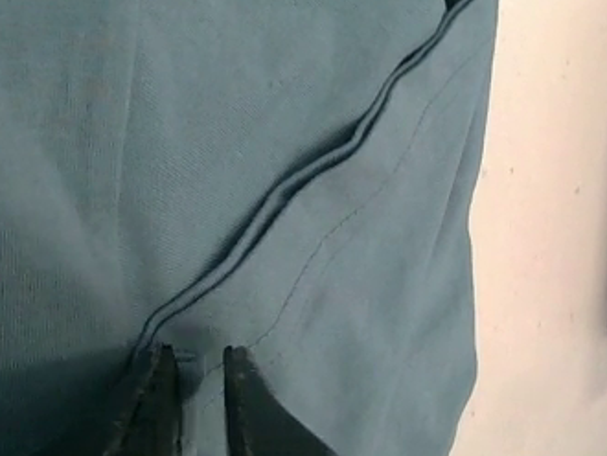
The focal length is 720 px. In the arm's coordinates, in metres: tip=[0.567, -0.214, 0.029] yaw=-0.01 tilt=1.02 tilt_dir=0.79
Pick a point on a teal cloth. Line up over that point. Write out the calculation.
Teal cloth: at (35, 87)
Going straight down, the gripper lands at: (186, 350)
Error right in the image ≈ -0.033 m
Error up in the image ≈ 0.054 m
Image right, in the arm's axes = (cos(yaw), sin(yaw)) = (cos(-0.01), sin(-0.01)) = (1.000, -0.010)
Image up, in the arm's axes = (-sin(yaw), cos(yaw)) = (0.010, 1.000)
Move = error right × image right + error up × image up = -0.033 × (1.000, -0.010) + 0.054 × (0.010, 1.000) = (-0.032, 0.054) m
New position = tip + move = (0.567, -0.214) + (-0.032, 0.054) = (0.535, -0.160) m
Length of the move = √((-0.032)² + 0.054²) = 0.063 m
Lined up to begin with (within 0.02 m)? 0.063 ≥ 0.02, so no
